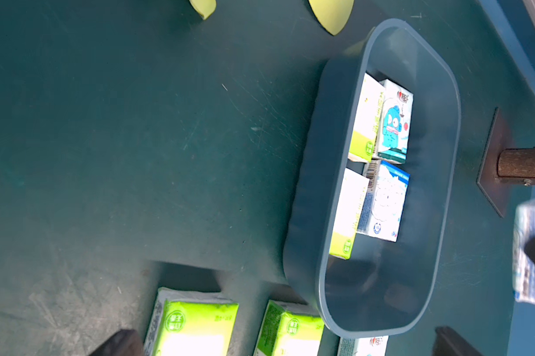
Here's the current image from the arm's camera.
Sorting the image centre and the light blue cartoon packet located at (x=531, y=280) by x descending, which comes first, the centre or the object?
the object
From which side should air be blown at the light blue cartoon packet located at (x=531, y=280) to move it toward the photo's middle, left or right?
right
